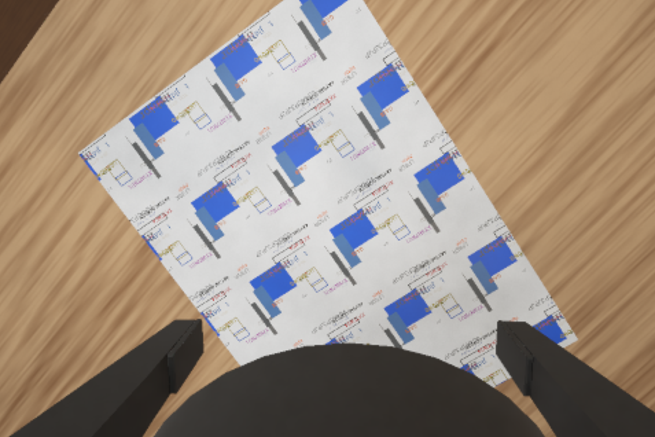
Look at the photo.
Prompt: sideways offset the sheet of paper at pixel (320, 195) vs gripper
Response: 0.7in left

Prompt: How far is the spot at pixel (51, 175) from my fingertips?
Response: approximately 9.2in

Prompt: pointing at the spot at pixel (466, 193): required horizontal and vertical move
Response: 3.0in right, 1.4in up

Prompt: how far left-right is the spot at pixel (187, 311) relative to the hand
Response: 4.5in left

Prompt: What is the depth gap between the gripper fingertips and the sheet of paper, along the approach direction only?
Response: approximately 4.1in

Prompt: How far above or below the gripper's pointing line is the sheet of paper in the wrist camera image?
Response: 1.3in up

